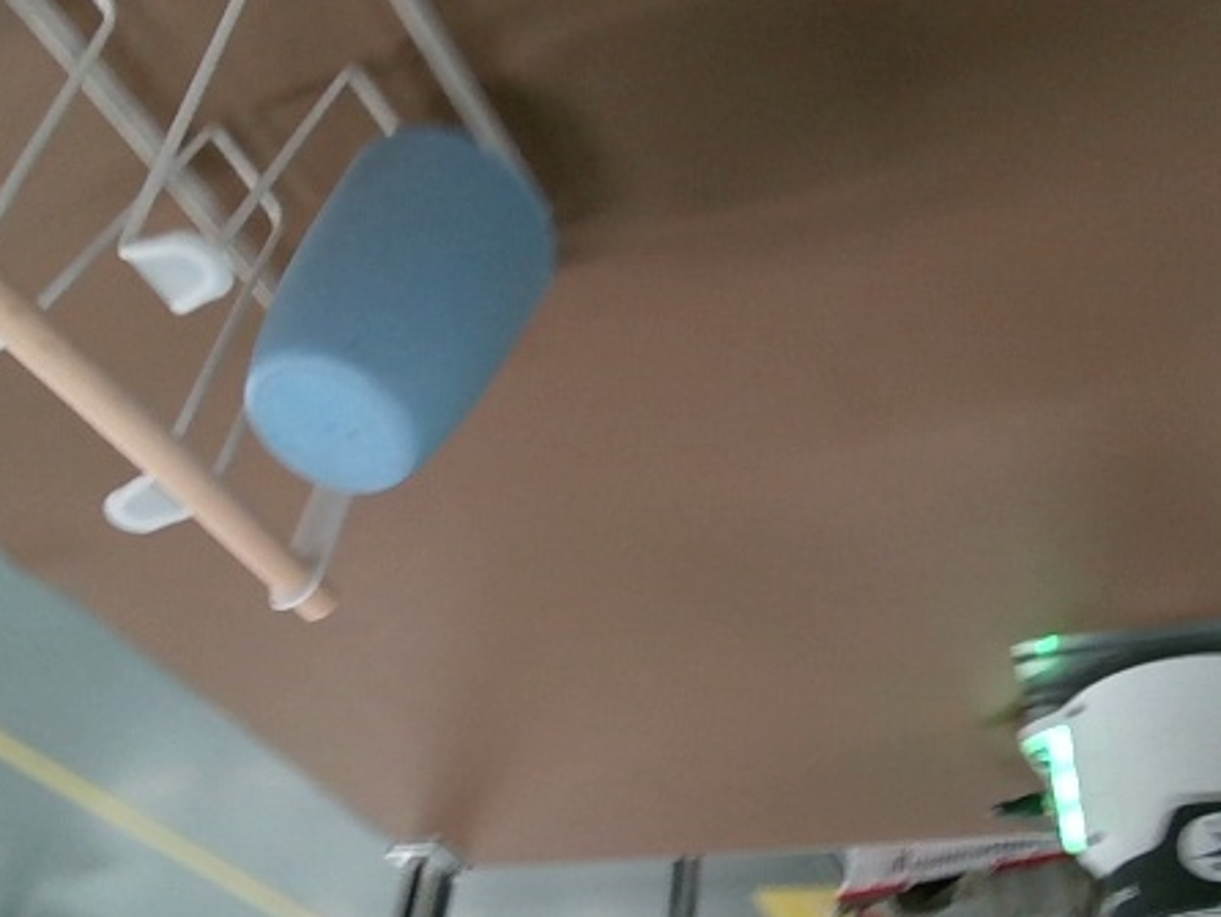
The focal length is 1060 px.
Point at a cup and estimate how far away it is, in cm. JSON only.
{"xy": [398, 302], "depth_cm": 29.8}
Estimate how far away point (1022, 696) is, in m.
0.64
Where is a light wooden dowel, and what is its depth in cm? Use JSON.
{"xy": [23, 338], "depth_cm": 26.8}
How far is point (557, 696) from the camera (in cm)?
71.6
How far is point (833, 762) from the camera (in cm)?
74.2
